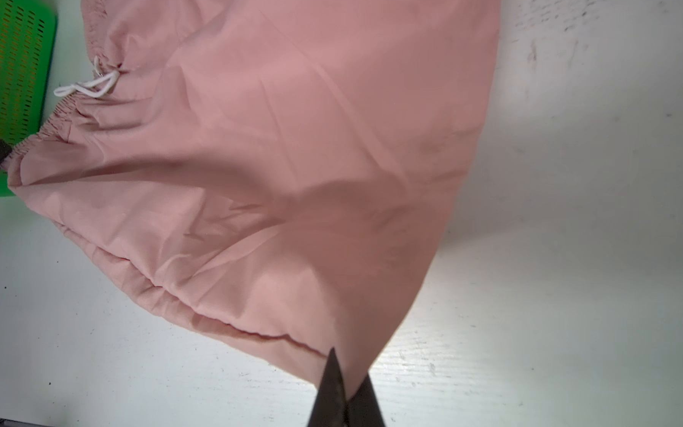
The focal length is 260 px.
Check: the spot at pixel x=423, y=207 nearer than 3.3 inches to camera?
No

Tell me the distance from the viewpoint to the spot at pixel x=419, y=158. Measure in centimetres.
19.0 centimetres

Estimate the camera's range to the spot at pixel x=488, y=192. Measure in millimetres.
174 millimetres

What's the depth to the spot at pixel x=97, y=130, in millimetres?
330 millimetres

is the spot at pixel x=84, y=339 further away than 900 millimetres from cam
No

